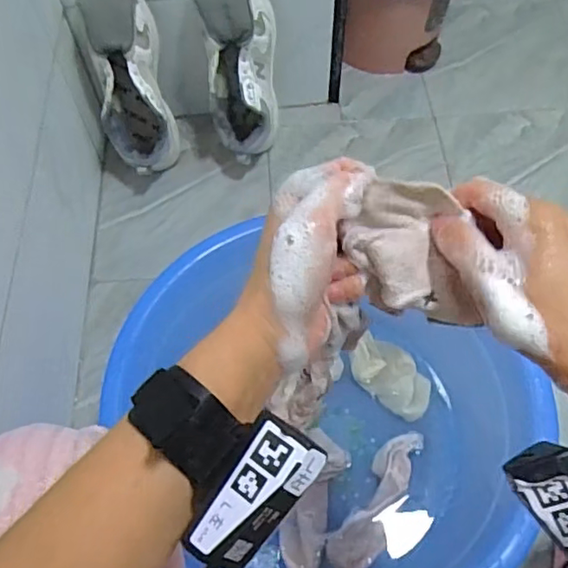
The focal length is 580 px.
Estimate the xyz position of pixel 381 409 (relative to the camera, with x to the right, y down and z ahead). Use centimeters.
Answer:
(13.0, 16.8, 78.8)

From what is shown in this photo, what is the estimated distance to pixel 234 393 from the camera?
0.281 m

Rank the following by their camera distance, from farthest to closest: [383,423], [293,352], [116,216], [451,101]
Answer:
1. [451,101]
2. [116,216]
3. [383,423]
4. [293,352]

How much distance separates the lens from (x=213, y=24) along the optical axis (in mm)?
841

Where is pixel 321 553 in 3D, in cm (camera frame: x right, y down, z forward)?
(4.4, 31.6, 68.6)

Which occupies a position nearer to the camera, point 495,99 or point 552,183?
point 552,183

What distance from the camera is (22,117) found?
2.237ft

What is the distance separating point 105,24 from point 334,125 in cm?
44.5

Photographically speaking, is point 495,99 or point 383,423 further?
point 495,99

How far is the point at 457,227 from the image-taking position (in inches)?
12.31

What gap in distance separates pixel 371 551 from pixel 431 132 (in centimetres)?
72.0

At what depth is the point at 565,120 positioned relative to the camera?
1085mm

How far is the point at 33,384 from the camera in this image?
0.688m

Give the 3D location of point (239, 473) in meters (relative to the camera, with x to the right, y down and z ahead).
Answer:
(-0.020, 0.084, 0.258)

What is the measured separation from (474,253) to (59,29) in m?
0.783

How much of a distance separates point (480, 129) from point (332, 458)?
68.1cm

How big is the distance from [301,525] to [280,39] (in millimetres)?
783

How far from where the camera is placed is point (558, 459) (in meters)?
0.285

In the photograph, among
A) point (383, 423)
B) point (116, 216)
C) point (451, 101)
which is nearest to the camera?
point (383, 423)

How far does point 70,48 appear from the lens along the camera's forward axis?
0.891 m

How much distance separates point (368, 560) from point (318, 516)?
0.073 metres

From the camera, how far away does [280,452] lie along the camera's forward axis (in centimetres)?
25.8
